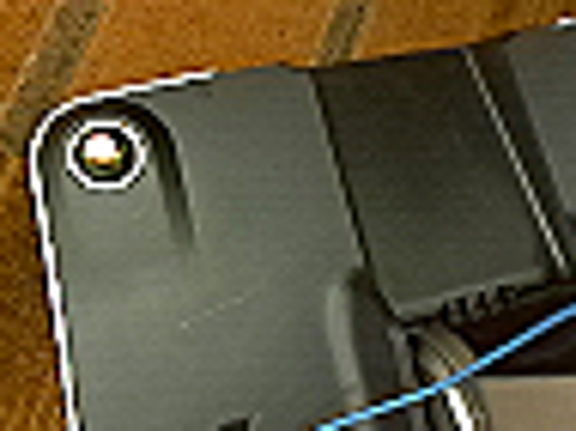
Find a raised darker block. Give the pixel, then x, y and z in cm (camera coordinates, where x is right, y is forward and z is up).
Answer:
[439, 209], at (13.4, 47.6, 0.5)

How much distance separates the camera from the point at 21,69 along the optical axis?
711 mm

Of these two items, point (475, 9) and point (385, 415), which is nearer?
point (385, 415)

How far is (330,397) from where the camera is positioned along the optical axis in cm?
39.2

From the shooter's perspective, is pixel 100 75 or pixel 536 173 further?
pixel 100 75

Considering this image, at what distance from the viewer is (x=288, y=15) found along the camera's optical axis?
77.8cm

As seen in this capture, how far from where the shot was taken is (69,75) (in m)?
0.72

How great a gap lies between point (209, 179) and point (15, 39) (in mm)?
442

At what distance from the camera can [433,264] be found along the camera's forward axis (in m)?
0.46

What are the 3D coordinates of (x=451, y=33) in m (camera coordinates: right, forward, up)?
(0.255, 0.832, 0.284)

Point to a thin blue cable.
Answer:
[560,318]

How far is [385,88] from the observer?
1.677 ft

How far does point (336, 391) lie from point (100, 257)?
193 mm

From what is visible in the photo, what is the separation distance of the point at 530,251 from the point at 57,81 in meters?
0.59

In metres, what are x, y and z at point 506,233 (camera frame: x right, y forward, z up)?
(0.197, 0.481, -0.016)

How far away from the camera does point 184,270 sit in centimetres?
41.0

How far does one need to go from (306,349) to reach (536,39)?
0.37 metres

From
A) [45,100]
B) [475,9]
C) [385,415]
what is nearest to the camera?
[385,415]

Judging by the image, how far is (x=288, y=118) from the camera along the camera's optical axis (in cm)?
44.6
